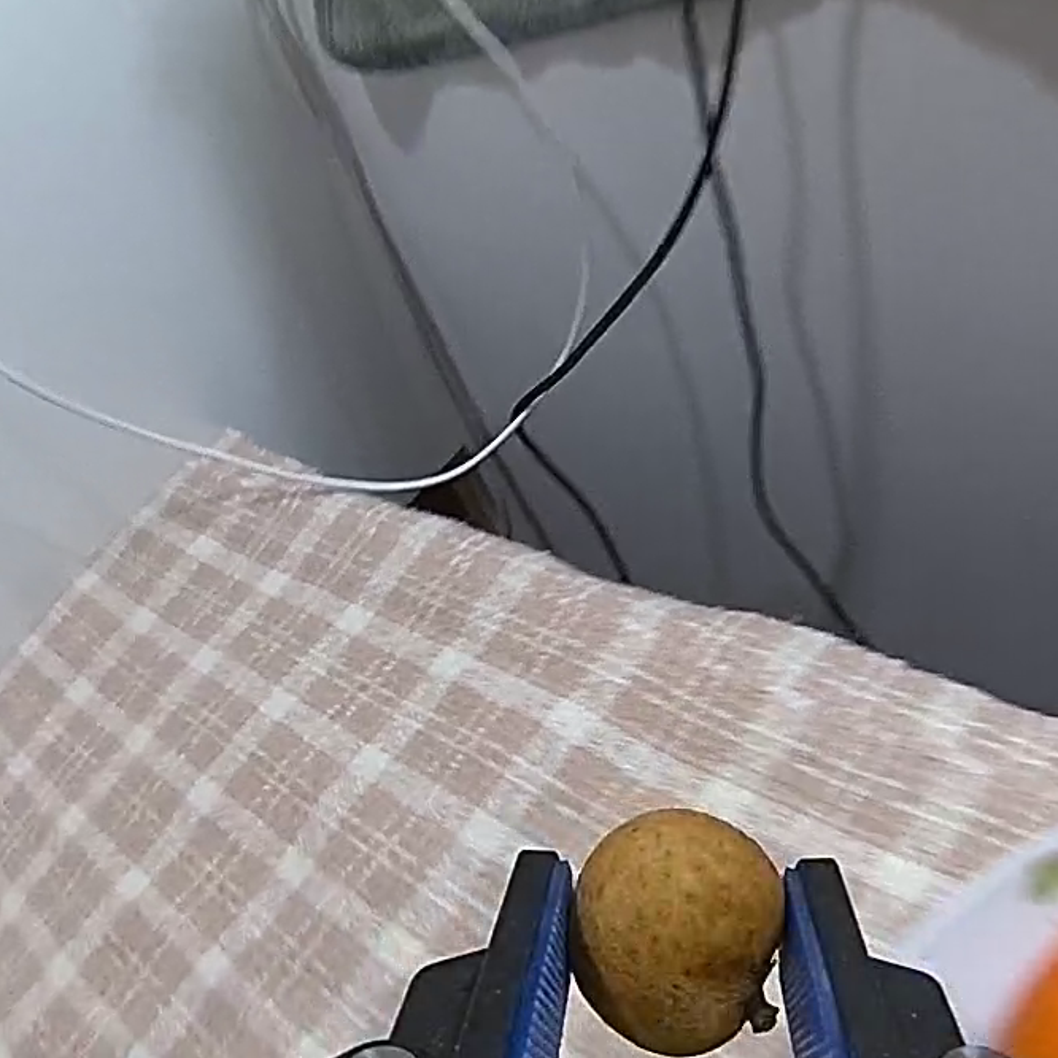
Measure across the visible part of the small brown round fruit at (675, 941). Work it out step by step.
True size ≈ 2.9 cm
Edges: (664, 1053), (689, 811)
Size in the image = √((689 − 664)² + (1053 − 811)²) = 243 px
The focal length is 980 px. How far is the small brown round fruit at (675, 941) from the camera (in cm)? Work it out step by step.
Distance from the camera = focal length × true size / size in the image = 980 × 2.9 / 243 = 11.7 cm
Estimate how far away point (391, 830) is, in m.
0.26
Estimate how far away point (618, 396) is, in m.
0.48
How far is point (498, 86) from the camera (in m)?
0.35
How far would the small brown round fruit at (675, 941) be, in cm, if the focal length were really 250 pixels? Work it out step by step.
Distance from the camera = focal length × true size / size in the image = 250 × 2.9 / 243 = 3.0 cm
